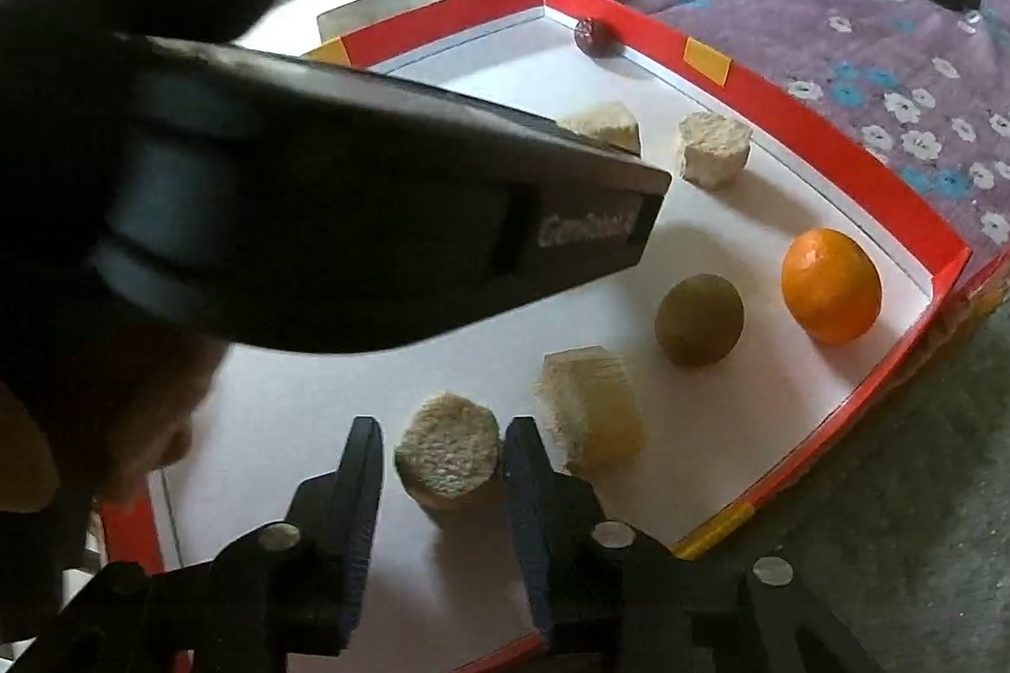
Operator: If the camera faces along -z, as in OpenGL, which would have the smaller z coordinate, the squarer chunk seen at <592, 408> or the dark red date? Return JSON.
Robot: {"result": "the dark red date"}
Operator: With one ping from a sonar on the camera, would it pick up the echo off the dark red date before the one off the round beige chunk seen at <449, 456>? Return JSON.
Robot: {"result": "no"}
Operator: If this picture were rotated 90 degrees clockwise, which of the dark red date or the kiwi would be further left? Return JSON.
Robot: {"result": "the kiwi"}
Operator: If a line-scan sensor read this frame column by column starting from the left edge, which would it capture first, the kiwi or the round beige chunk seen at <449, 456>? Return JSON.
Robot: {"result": "the round beige chunk"}
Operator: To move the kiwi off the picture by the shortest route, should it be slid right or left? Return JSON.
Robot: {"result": "right"}
